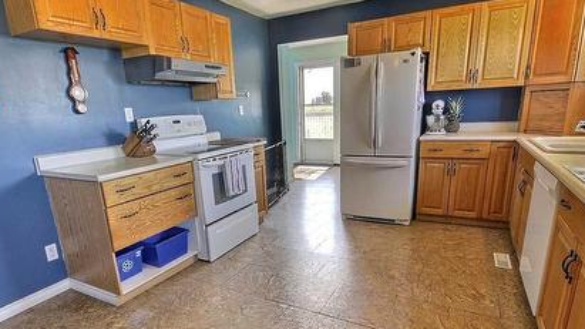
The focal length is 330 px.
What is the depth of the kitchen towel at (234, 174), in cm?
288.1
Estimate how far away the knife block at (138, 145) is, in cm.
266.6
